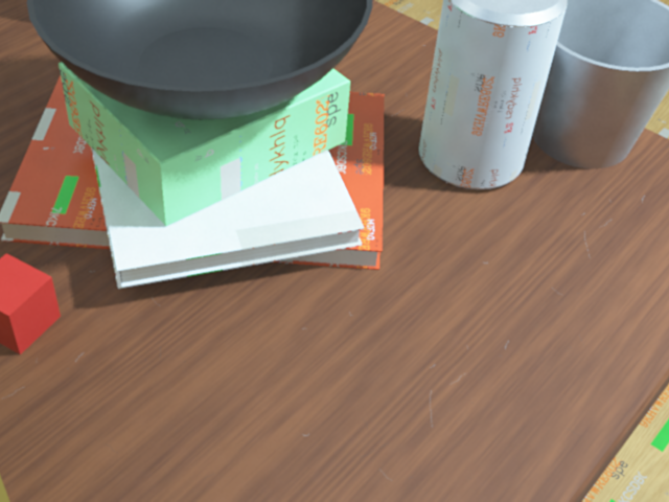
What's the depth to the bowl at (200, 49) (meters)? Answer: 0.525
From the camera, how far is the cup at (604, 96) (meters)? Answer: 0.542
In this picture, how far from the camera is point (27, 274) (meters)? Answer: 0.460
What's the depth of the block at (13, 303) in this frame (meters)? Answer: 0.446
Is the camera more than 0.2m away from point (264, 143)? Answer yes or no. Answer: yes
Find the distance between point (33, 209) and the camera. In meters, please. Answer: 0.514
